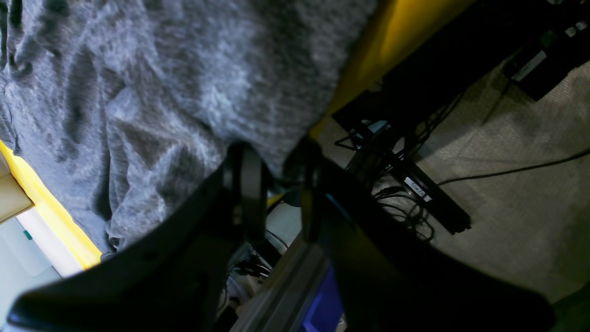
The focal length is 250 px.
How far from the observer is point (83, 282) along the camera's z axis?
4.9cm

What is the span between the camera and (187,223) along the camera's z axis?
0.068 metres

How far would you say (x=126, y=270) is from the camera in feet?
0.173

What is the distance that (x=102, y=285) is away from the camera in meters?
0.049

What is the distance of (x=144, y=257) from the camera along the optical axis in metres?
0.057

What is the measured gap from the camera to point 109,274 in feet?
0.169

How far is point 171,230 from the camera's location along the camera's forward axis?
0.065 m

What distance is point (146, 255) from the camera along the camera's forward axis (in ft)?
0.188
